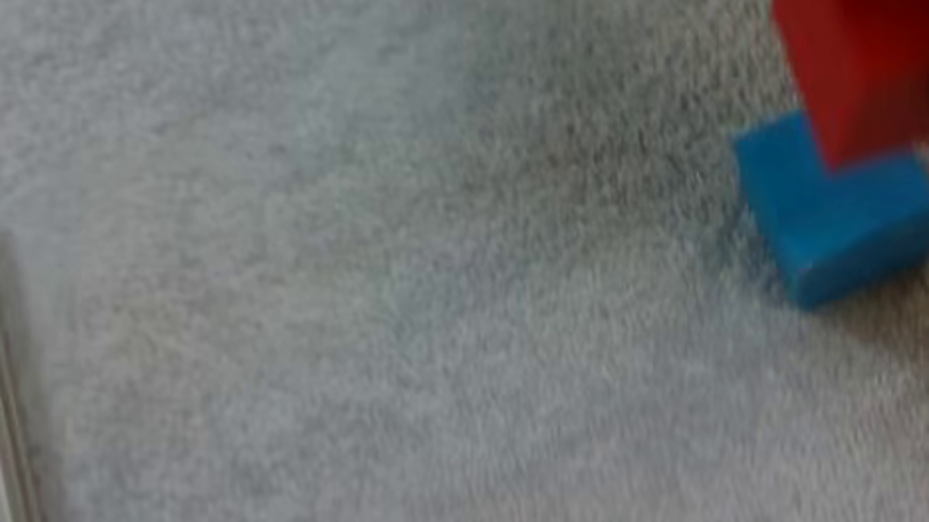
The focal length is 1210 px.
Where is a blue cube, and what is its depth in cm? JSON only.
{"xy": [842, 231], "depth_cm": 30.6}
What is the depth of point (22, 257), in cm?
35.9
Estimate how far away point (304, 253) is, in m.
0.351
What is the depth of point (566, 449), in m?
0.324
